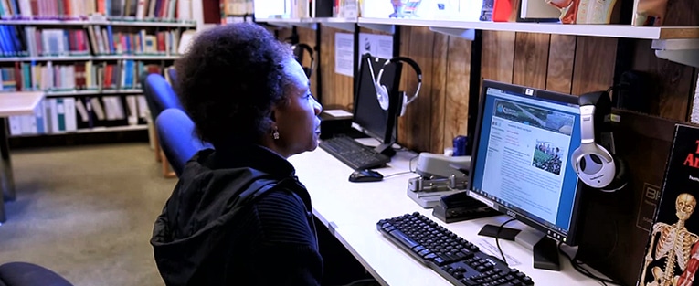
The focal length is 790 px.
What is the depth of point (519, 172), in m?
1.88
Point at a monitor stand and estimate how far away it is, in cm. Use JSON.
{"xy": [530, 242], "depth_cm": 187.5}
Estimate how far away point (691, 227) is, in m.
1.49
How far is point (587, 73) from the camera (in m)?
1.98
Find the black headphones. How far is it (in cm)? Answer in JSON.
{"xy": [594, 153], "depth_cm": 164.5}
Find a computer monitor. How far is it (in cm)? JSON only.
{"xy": [528, 163], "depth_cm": 185.9}
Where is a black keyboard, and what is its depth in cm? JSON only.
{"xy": [354, 153], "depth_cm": 267.2}
